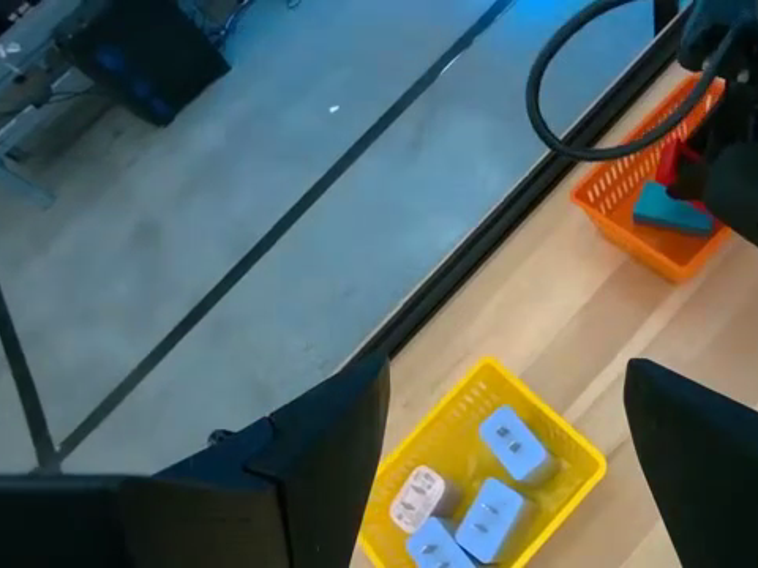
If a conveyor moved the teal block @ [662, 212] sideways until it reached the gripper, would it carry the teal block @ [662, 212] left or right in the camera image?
Left.
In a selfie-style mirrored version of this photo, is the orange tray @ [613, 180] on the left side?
Yes.
